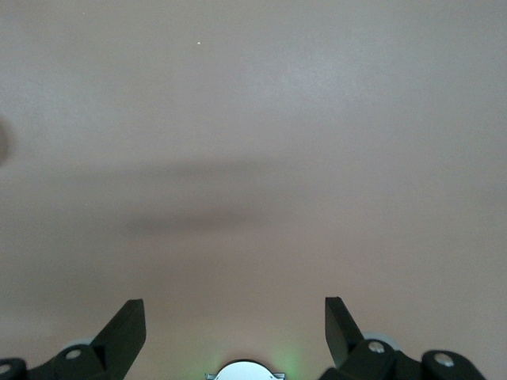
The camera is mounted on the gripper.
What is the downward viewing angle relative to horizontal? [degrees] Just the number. 77
